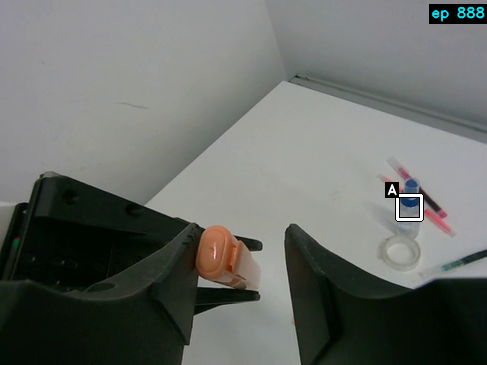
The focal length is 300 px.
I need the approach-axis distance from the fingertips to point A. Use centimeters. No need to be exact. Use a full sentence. In the gripper's forward direction, the gap from the tips to point A measures 15 cm.
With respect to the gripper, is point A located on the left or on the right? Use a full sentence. The lateral correction needed for point A is to the right.
